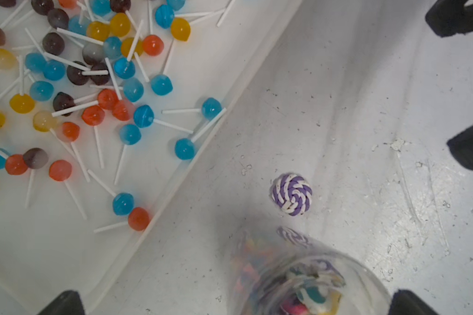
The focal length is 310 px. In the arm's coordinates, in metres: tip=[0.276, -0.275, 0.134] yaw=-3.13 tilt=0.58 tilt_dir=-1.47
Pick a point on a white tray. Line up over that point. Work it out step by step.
White tray: at (35, 247)
Where the gripper would land: (239, 226)
Offset right in the image: about -0.144 m
Offset up in the image: about -0.013 m
Image right, in the arm's axes = (cos(yaw), sin(yaw)) = (cos(-3.13), sin(-3.13)) = (-1.000, -0.012)
Image up, in the arm's axes = (-sin(yaw), cos(yaw)) = (0.012, -1.000)
Move = offset right * image right + offset up * image up = -0.144 * (-1.000, -0.012) + (-0.013) * (0.012, -1.000) = (0.144, 0.015) m
Goal = tip + move = (0.276, -0.275) + (0.144, 0.015) = (0.420, -0.260) m
Distance to move = sqrt(0.144^2 + 0.015^2) = 0.145 m
Lined up before the move (within 0.02 m)? 0.145 >= 0.02, so no
